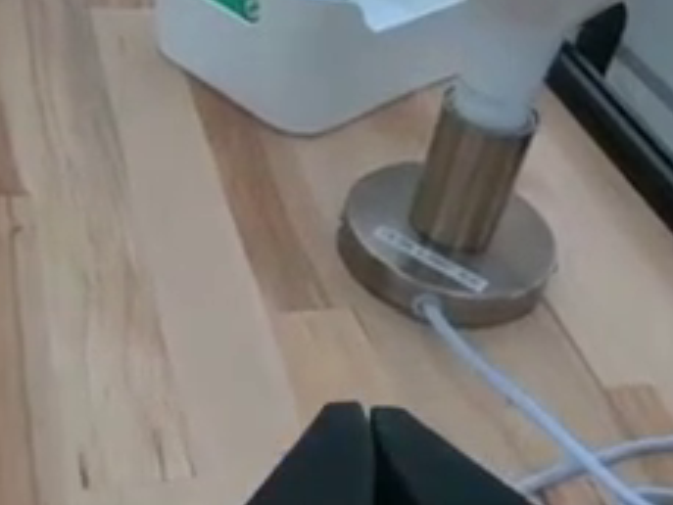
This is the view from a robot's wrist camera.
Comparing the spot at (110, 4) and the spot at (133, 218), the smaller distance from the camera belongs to the spot at (133, 218).
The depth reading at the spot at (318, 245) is 435 millimetres.
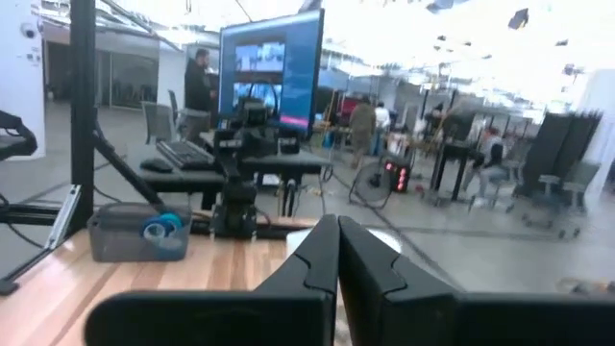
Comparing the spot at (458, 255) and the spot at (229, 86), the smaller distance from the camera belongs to the spot at (229, 86).
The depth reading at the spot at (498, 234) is 3777 millimetres.
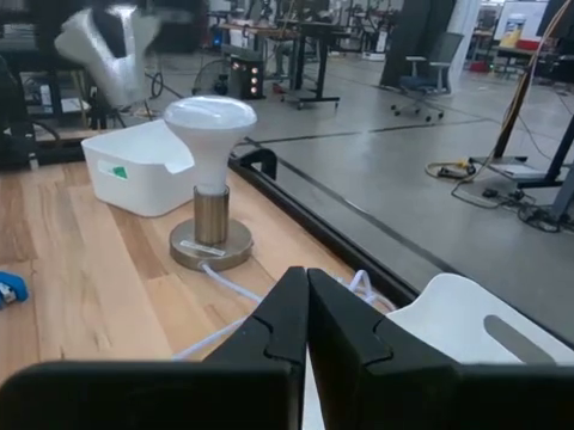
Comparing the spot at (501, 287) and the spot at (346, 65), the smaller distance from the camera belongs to the spot at (501, 287).
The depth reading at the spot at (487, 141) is 4225 millimetres.
